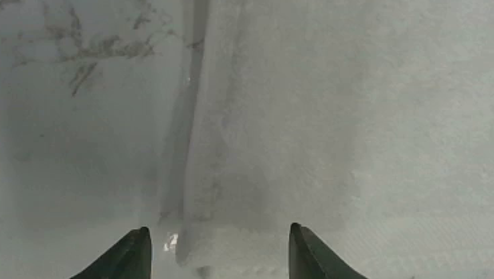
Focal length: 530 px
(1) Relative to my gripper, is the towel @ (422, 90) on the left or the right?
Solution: right
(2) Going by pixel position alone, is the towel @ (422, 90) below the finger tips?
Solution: no
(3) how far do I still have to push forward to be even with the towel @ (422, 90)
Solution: 52 mm
